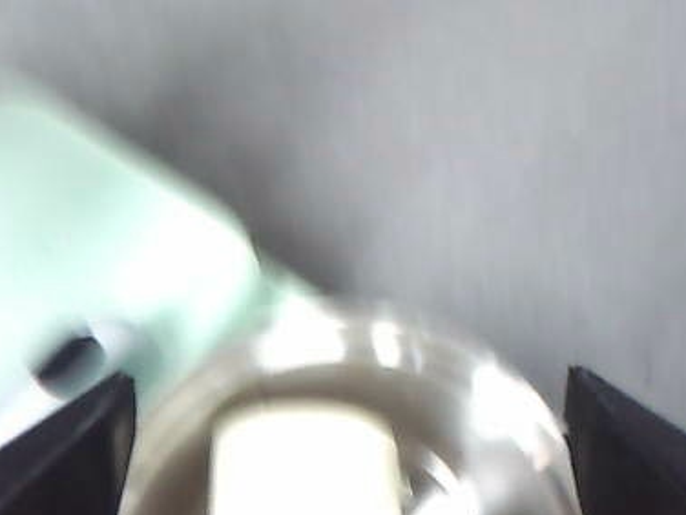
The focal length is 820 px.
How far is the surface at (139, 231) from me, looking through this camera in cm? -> 34.2
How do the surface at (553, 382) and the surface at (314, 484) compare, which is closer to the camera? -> surface at (314, 484)
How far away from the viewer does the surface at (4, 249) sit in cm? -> 33.7
